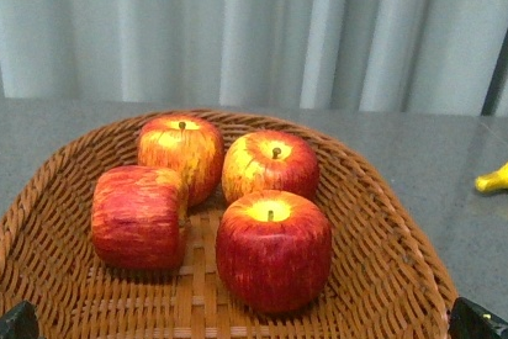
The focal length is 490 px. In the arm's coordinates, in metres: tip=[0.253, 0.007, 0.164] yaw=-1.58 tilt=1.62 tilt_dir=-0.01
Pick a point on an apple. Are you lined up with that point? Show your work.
Apple: at (274, 252)
Where the gripper would land, going straight down: below the image
Gap right in the image ≈ 0.037 m
Gap up in the image ≈ 0.138 m
Image right, in the arm's axes = (cos(yaw), sin(yaw)) = (cos(-1.58), sin(-1.58)) = (-0.009, -1.000)
Image up, in the arm's axes = (-sin(yaw), cos(yaw)) = (1.000, -0.009)
Move = gap right × image right + gap up × image up = 0.037 × (-0.009, -1.000) + 0.138 × (1.000, -0.009) = (0.138, -0.038) m
Goal = tip + move = (0.253, 0.007) + (0.138, -0.038) = (0.391, -0.031) m
Distance to move = √(0.138² + (-0.038)²) = 0.143 m
Lined up (within 0.02 m)? 0.143 ≥ 0.02, so no
